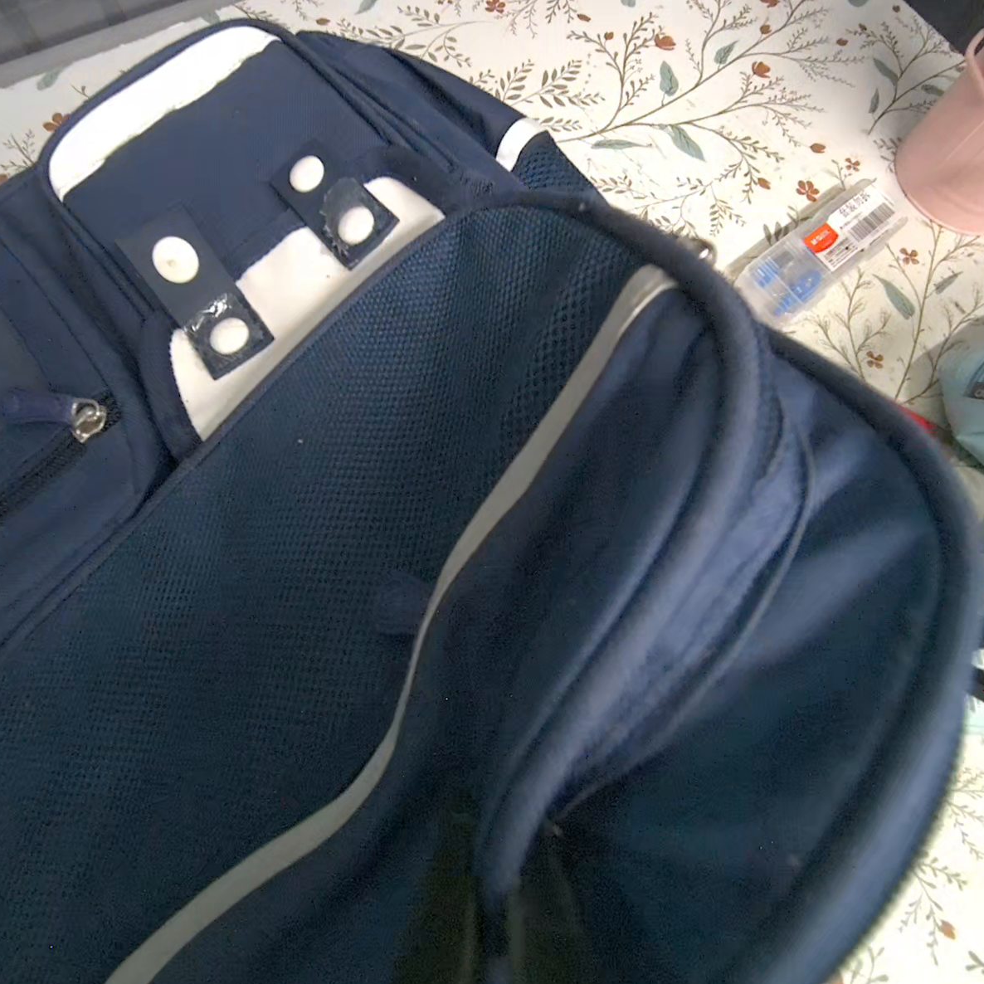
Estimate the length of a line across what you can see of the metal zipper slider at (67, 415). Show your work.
Real span: about 3.9 cm
Opposite edges: (3, 399), (106, 425)
Apparent span = sqrt((106 - 3)^2 + (425 - 399)^2) = 106 px
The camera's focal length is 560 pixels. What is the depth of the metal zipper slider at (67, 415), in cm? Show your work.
Distance from the camera = focal length * real span / apparent span = 560 * 3.9 / 106 = 20.6 cm
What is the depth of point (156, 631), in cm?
17.1
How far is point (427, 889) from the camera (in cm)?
7.1
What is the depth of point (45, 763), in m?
0.164
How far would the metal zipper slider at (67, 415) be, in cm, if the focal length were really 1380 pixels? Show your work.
Distance from the camera = focal length * real span / apparent span = 1380 * 3.9 / 106 = 50.8 cm
